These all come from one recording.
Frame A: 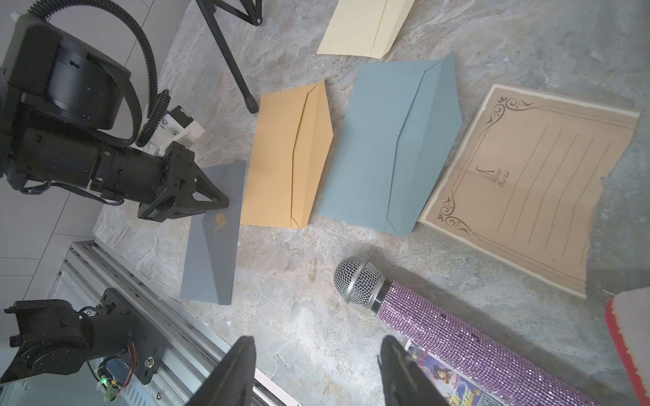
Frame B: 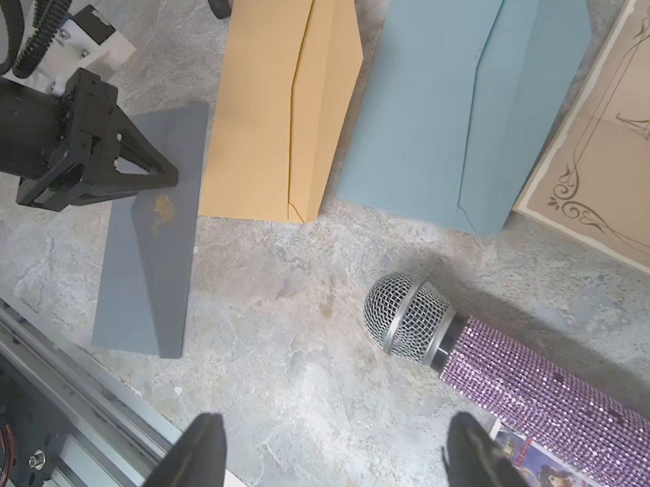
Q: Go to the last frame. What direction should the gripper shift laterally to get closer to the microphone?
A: right
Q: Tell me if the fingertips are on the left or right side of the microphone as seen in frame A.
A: left
